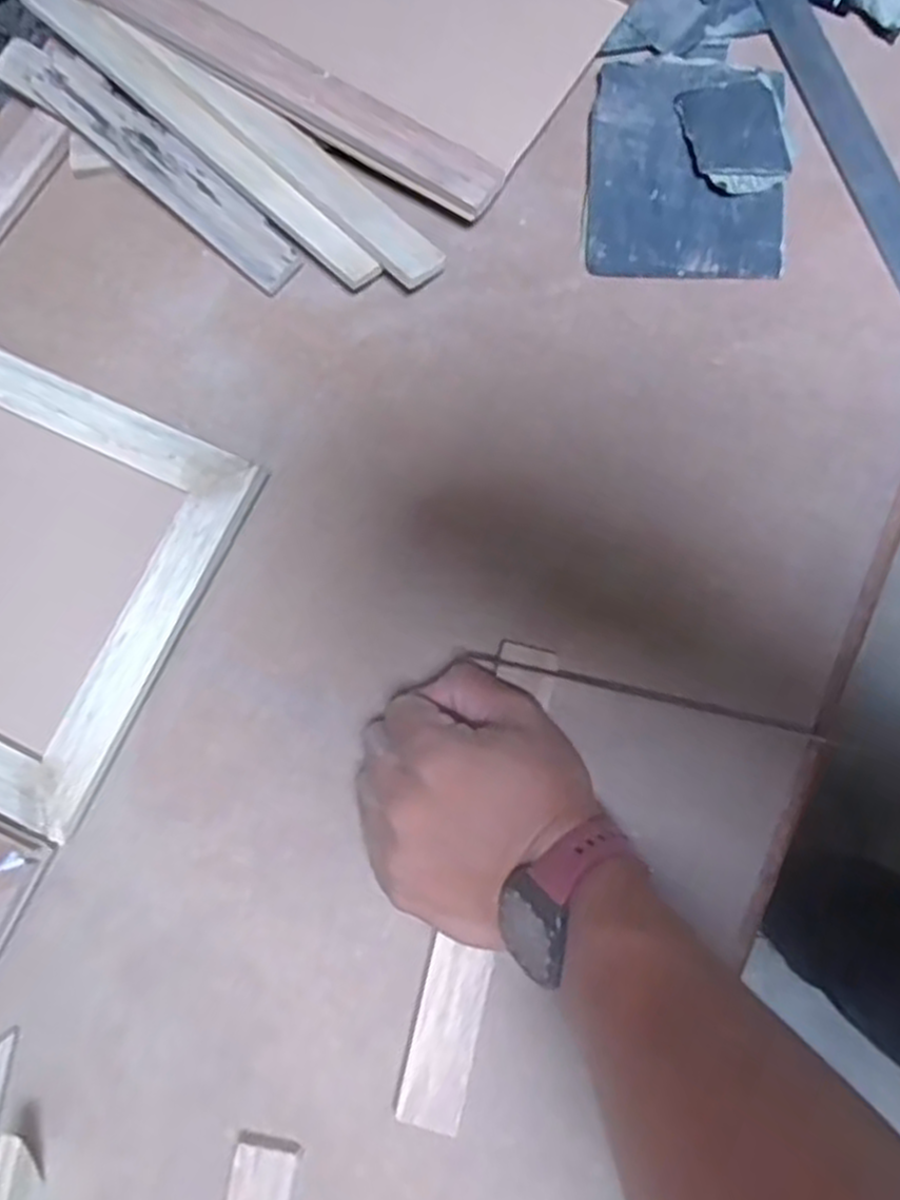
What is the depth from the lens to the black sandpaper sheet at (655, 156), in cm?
48.0
